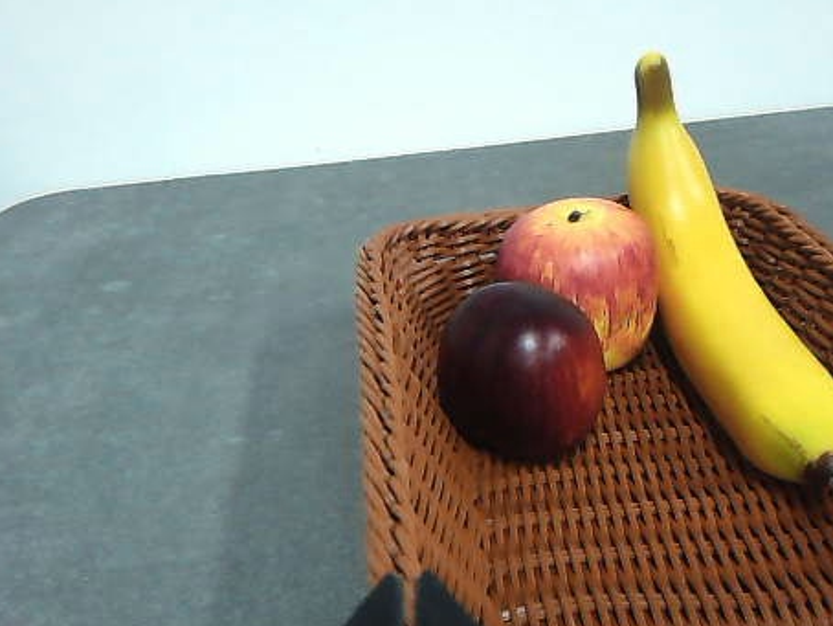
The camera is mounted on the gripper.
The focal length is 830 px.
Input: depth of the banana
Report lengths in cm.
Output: 29.2 centimetres
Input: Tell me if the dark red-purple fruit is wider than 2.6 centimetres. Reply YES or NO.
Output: YES
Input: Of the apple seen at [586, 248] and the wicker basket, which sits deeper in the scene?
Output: the apple
